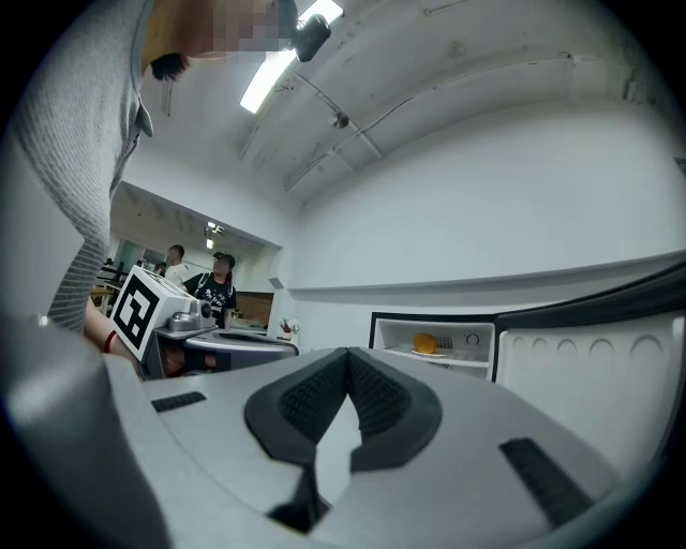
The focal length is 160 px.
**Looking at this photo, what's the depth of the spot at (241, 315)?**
491.8 cm

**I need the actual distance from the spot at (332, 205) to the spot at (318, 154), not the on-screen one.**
79.3 cm

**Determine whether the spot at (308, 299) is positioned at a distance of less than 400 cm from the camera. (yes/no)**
Yes

